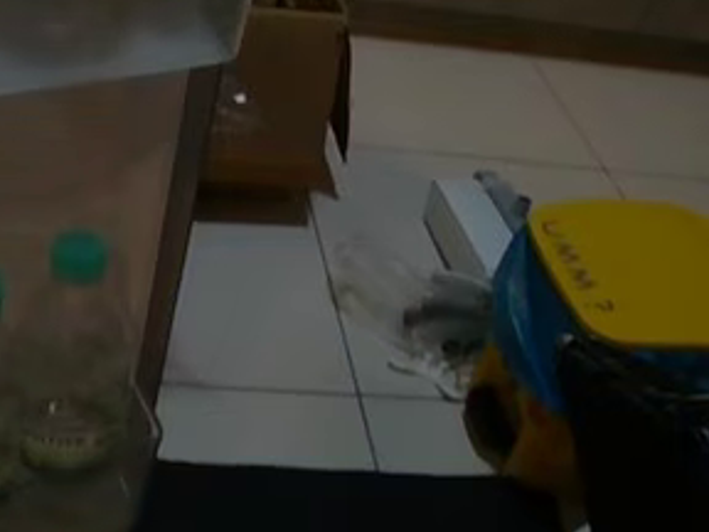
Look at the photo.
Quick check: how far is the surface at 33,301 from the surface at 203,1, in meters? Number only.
0.178

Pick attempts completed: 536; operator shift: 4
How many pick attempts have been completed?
536 pick attempts have been completed.

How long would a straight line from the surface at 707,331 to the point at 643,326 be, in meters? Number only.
0.065

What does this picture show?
A dim view of a pale tiled floor with a cardboard box, a white box and a clear plastic bag on it, a green-capped bottle at the left, and a blue object with a yellow top at the right.

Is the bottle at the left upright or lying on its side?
Upright

